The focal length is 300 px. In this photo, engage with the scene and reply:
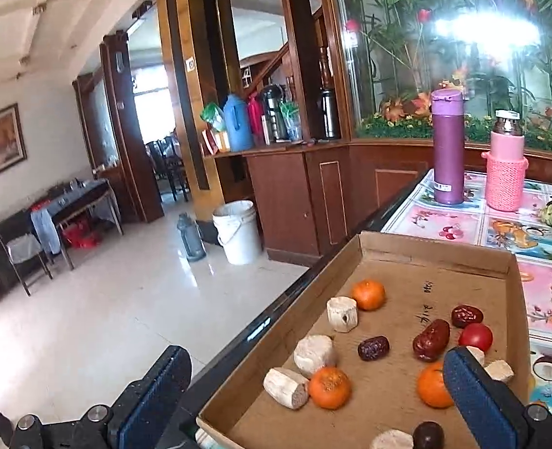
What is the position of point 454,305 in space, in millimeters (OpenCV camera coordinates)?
(183, 80, 260)

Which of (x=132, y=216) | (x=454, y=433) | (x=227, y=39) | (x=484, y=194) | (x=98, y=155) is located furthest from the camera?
(x=98, y=155)

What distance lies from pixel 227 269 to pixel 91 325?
1.09m

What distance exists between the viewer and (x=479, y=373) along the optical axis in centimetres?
6.7

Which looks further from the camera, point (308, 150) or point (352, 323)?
point (308, 150)

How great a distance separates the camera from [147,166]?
353.0cm

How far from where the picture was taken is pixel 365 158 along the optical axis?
1.49 m

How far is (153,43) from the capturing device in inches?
149.14

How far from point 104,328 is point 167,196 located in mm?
3064

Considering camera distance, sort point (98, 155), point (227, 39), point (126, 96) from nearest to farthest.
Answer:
1. point (227, 39)
2. point (126, 96)
3. point (98, 155)

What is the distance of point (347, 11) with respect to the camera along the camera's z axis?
1274 mm

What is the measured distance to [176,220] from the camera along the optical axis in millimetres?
3350

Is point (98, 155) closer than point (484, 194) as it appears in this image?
No

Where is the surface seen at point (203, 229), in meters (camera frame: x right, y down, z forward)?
(-0.630, 0.035, 2.532)

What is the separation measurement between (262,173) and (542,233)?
60.27 inches

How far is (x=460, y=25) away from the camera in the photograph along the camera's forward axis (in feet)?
3.16

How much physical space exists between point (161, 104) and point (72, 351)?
3716mm

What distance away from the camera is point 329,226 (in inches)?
66.97

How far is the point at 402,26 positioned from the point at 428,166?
2.424ft

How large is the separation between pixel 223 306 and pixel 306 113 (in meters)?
1.18

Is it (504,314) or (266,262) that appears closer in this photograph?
(504,314)

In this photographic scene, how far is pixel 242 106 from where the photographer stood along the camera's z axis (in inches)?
68.51

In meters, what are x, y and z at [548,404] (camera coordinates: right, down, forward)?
(0.207, 0.134, 0.124)
